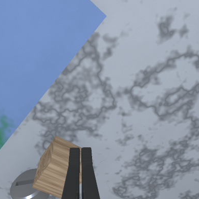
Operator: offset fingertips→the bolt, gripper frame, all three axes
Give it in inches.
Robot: left by 1.9, down by 3.4, forward by 1.4
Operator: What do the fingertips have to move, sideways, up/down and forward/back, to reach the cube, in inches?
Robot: left by 0.9, down by 1.9, forward by 1.4
